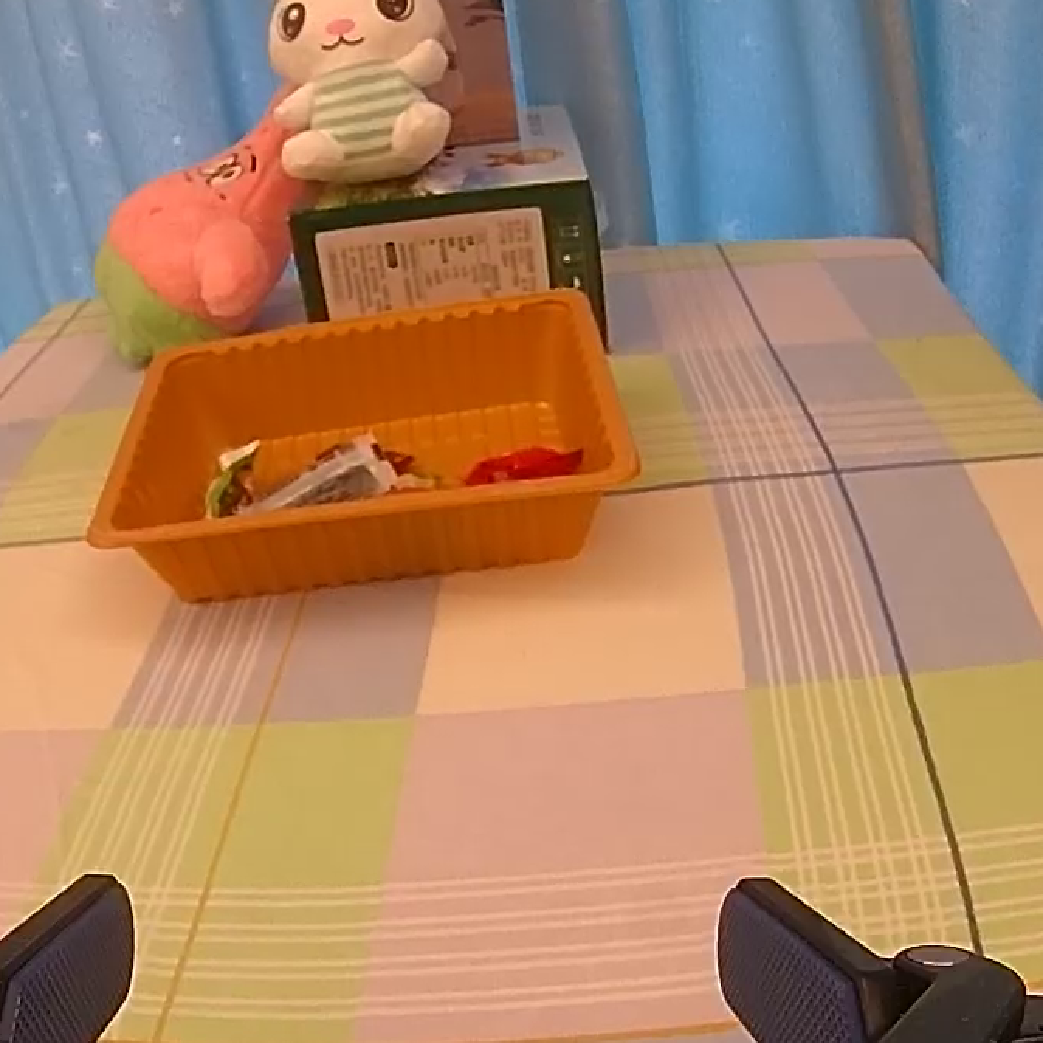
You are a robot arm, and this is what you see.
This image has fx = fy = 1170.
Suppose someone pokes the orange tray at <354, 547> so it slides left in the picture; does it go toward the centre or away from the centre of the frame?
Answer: away from the centre
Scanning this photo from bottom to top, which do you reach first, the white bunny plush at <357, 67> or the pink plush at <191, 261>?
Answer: the pink plush
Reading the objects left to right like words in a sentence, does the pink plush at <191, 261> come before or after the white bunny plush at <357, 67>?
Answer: before
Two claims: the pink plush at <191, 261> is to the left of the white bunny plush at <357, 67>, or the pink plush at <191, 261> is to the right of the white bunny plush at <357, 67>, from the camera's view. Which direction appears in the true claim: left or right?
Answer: left
